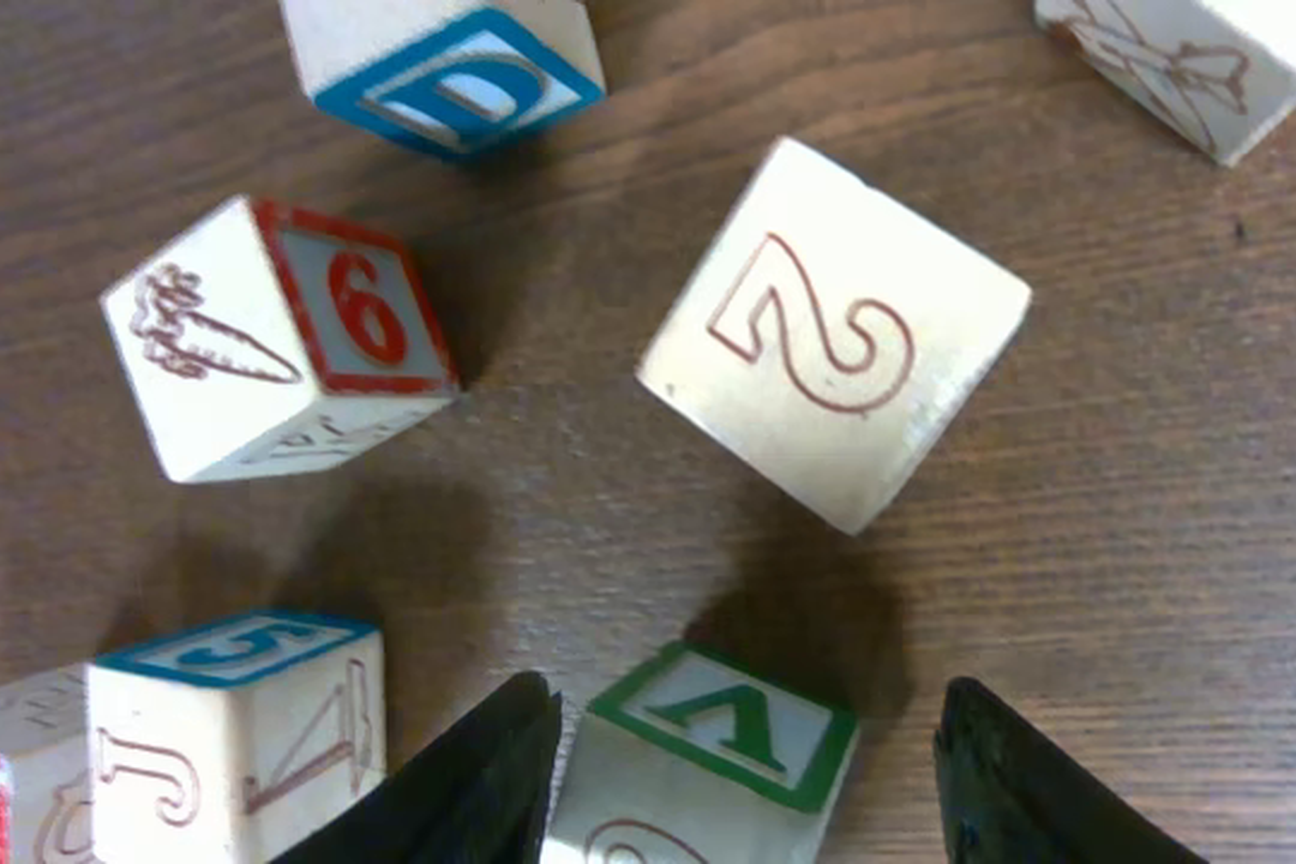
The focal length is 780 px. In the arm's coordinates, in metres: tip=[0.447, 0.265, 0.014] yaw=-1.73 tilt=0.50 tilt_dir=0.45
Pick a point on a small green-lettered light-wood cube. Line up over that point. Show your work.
Small green-lettered light-wood cube: at (709, 764)
Where the gripper would land: (740, 716)
Error right in the picture ≈ -0.001 m
Error up in the picture ≈ -0.002 m
Picture right, in the arm's axes = (cos(yaw), sin(yaw)) = (cos(-1.73), sin(-1.73)) = (-0.159, -0.987)
Picture up, in the arm's axes = (-sin(yaw), cos(yaw)) = (0.987, -0.159)
Move = error right × picture right + error up × picture up = -0.001 × (-0.159, -0.987) + (-0.002) × (0.987, -0.159) = (-0.002, 0.001) m
New position = tip + move = (0.447, 0.265) + (-0.002, 0.001) = (0.445, 0.266) m
Length of the move = √((-0.002)² + 0.001²) = 0.002 m
Lined up before moving (within 0.02 m)? 0.002 < 0.02, so yes
